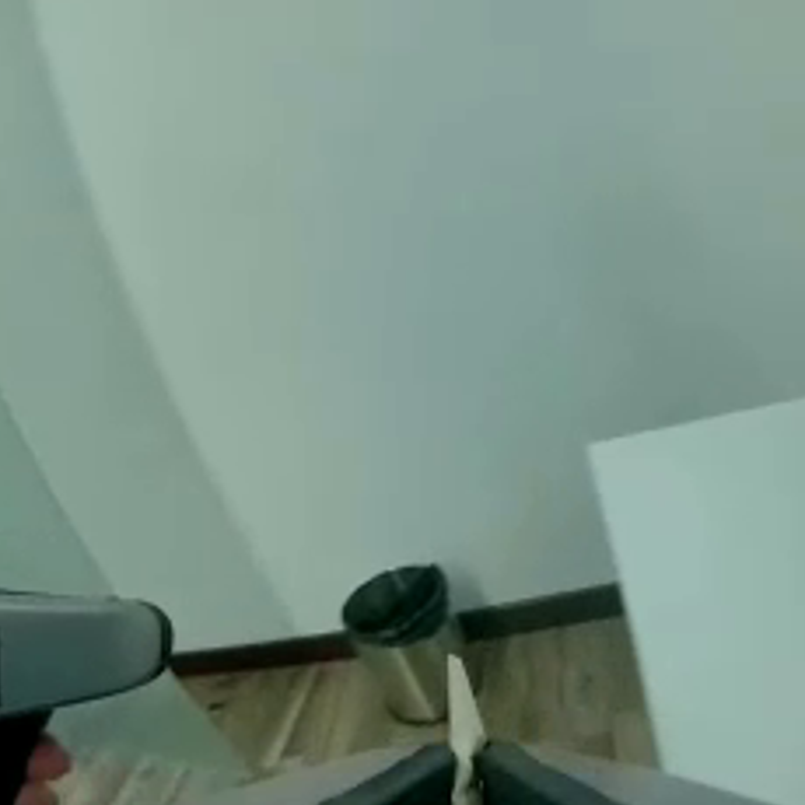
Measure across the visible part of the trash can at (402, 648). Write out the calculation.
Real size ≈ 20.9 cm
Endpoints: (360, 659), (455, 635)
Size in pixels = √((455 - 360)² + (659 - 635)²) = 98 px
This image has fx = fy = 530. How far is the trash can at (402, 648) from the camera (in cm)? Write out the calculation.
Distance = focal length × real size / size in pixels = 530 × 20.9 / 98 = 113.0 cm
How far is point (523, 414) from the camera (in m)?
1.092
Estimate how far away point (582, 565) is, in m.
1.242
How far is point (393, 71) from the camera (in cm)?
82.1
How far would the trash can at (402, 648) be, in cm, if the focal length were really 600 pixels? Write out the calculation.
Distance = focal length × real size / size in pixels = 600 × 20.9 / 98 = 128.0 cm
